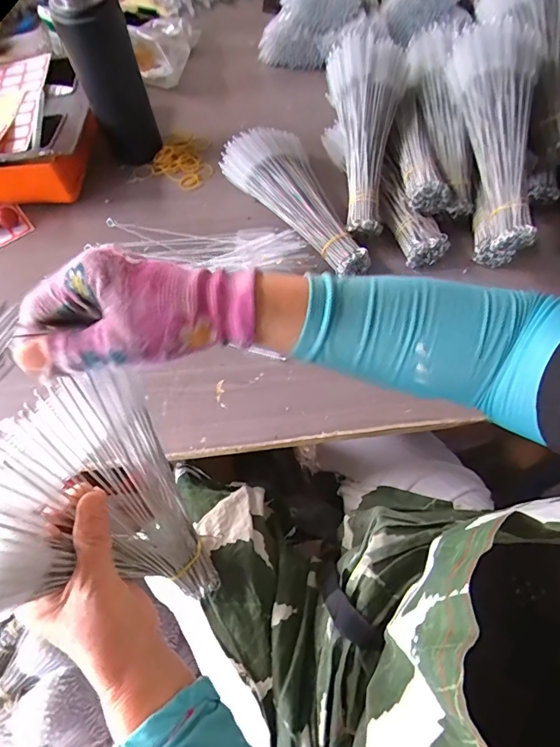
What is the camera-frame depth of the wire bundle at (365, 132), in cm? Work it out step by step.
Edge pixels: (365, 17), (365, 234)
Physical size across the view ≈ 29.0 cm
Size in the image = 234 - 17 = 217 px
Focal length ≈ 440 px
Depth = focal length * physical size / size in the image = 440 * 29.0 / 217 = 58.8 cm
